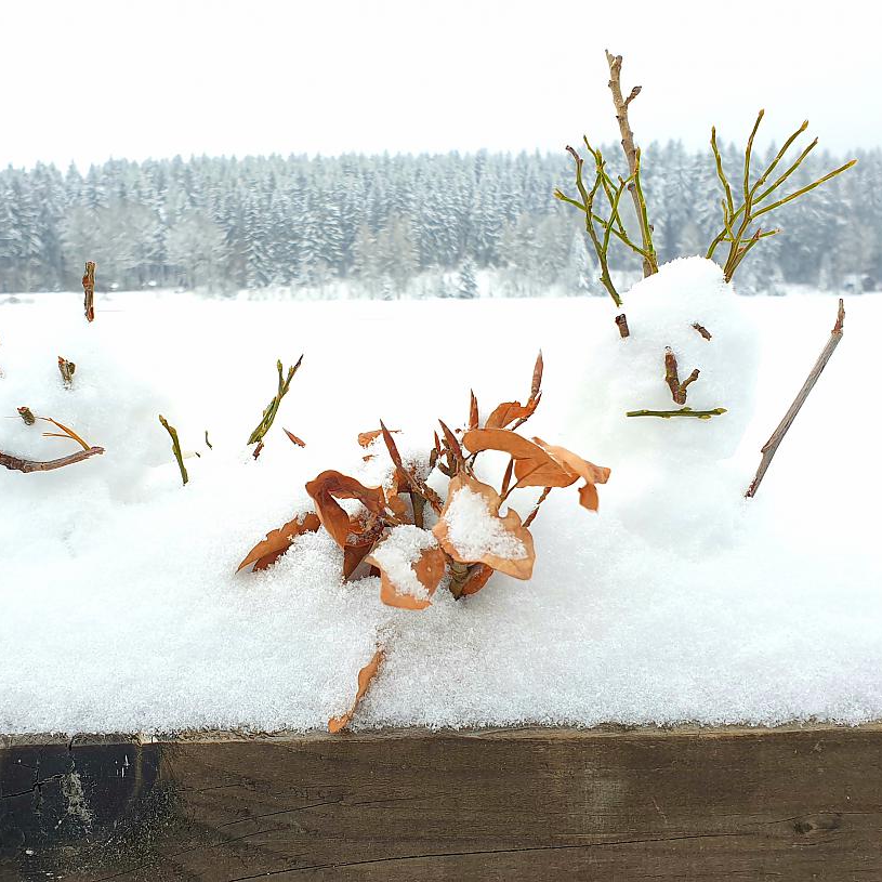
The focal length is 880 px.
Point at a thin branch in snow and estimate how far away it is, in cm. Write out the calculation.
Location: (799, 403)
Opposite edges: (746, 496), (841, 298)
Apparent span = sqrt((841 - 746)^2 + (496 - 298)^2) = 220 px
True span: about 11.7 cm
Distance = focal length * true span / apparent span = 880 * 11.7 / 220 = 46.8 cm
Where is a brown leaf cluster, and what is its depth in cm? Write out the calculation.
Location: (423, 497)
Opposite edges: (238, 568), (566, 450)
Apparent span = sqrt((566 - 238)^2 + (568 - 450)^2) = 349 px
True span: about 15.6 cm
Distance = focal length * true span / apparent span = 880 * 15.6 / 349 = 39.3 cm
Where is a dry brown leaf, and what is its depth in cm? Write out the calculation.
Location: (504, 522)
Opposite edges: (449, 486), (529, 576)
Apparent span = sqrt((529 - 449)^2 + (576 - 486)^2) = 120 px
True span: about 4.9 cm
Distance = focal length * true span / apparent span = 880 * 4.9 / 120 = 35.9 cm
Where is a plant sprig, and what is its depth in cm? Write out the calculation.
Location: (757, 197)
Opposite edges: (713, 258), (806, 120)
Apparent span = sqrt((806 - 713)^2 + (258 - 120)^2) = 166 px
True span: about 9.0 cm
Distance = focal length * true span / apparent span = 880 * 9.0 / 166 = 47.7 cm
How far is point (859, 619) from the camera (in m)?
0.408
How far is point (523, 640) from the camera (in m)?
0.381
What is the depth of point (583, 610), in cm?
39.6
